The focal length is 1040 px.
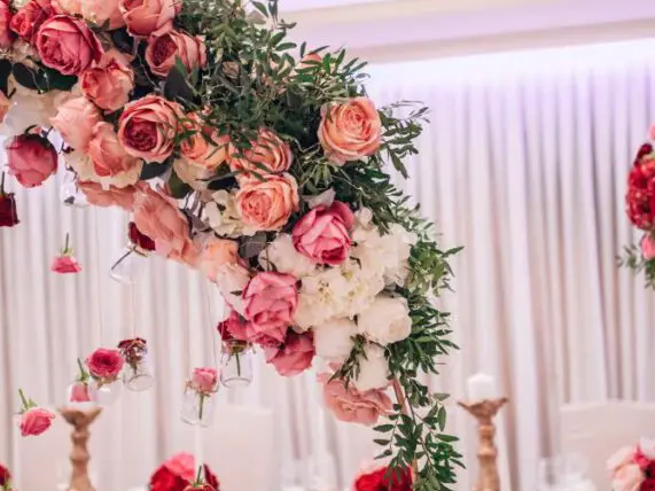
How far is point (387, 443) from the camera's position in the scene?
5.25 feet

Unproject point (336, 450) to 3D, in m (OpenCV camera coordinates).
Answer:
(0.05, 1.16, 5.89)

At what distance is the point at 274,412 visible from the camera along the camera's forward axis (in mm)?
5944

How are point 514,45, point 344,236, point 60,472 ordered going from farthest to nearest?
point 514,45 > point 60,472 > point 344,236

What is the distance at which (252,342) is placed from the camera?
64.4 inches

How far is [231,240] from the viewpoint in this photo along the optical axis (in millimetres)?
1611

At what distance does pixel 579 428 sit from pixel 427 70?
220 cm

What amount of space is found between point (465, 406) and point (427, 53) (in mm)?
3012

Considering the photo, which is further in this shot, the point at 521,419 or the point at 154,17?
the point at 521,419

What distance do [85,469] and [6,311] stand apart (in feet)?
12.0

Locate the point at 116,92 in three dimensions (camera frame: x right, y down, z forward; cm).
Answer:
(-32, -23, 155)

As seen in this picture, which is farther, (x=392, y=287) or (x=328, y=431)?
(x=328, y=431)

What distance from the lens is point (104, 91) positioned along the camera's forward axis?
1.54 metres

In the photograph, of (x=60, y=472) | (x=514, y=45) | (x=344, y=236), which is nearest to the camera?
(x=344, y=236)

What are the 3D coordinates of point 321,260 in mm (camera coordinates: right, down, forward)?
(-8, 23, 1516)

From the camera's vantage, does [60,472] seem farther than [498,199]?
No

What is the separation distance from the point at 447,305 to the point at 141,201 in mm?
4275

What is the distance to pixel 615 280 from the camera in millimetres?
5602

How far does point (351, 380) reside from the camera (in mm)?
1617

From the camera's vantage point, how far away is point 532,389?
18.5 feet

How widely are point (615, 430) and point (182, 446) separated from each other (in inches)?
103

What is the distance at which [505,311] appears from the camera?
576 centimetres

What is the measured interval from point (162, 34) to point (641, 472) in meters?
1.97
